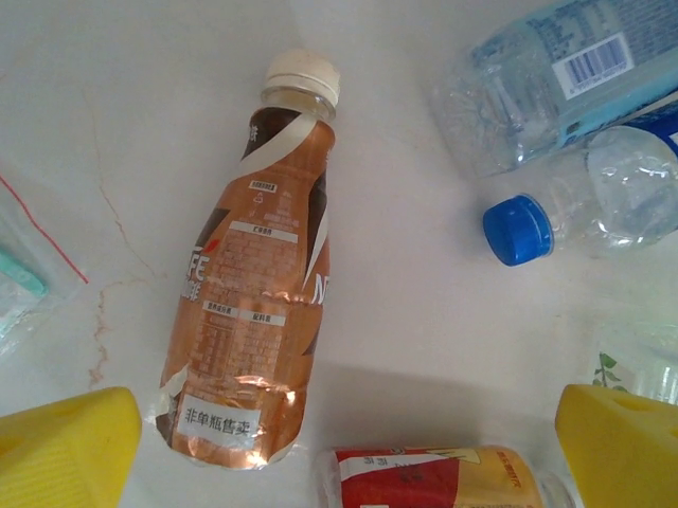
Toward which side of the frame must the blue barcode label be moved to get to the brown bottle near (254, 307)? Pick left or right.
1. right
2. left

2

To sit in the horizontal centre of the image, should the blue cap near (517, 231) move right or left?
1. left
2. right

1

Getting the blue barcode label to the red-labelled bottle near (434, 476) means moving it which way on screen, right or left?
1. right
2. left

2

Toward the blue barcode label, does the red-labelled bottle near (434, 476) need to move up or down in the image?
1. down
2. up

2

